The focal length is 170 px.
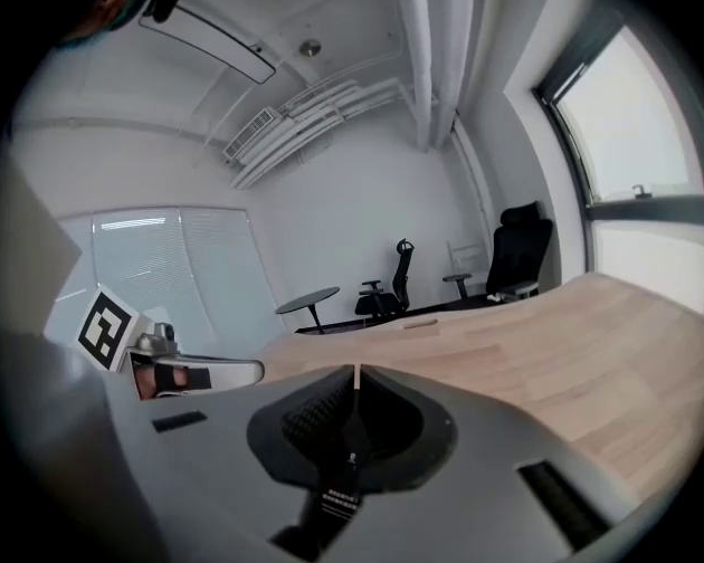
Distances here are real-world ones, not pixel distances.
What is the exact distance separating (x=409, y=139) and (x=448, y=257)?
1586 millimetres

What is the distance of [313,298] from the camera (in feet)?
5.90

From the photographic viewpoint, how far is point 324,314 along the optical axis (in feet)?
8.67

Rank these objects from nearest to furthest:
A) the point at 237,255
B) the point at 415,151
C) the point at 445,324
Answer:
the point at 445,324 → the point at 415,151 → the point at 237,255

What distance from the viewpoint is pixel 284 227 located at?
8.464 feet

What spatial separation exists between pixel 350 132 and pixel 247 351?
3.41 m

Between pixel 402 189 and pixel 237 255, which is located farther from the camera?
pixel 237 255

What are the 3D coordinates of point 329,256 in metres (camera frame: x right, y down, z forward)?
(-0.331, -0.363, 2.416)

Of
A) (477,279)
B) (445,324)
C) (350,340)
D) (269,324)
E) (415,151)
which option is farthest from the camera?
(269,324)

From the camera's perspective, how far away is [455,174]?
162.4 cm

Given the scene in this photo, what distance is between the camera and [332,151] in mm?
2072

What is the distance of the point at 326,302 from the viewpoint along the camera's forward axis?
2.58m

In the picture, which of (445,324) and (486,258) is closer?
(445,324)

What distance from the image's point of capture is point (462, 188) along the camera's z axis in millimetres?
1633

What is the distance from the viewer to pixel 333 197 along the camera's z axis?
87.10 inches

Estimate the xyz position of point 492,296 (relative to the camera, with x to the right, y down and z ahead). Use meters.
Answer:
(1.056, 0.111, 1.051)

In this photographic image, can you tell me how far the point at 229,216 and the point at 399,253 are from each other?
2507mm

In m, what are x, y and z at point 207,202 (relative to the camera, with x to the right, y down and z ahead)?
(-2.030, -1.108, 1.836)

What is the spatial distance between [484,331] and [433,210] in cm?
189.6

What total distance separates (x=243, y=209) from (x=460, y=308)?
10.388 ft

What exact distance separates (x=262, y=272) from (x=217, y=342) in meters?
1.26

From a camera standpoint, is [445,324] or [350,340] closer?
[445,324]

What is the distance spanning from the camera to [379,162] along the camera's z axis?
6.260 ft
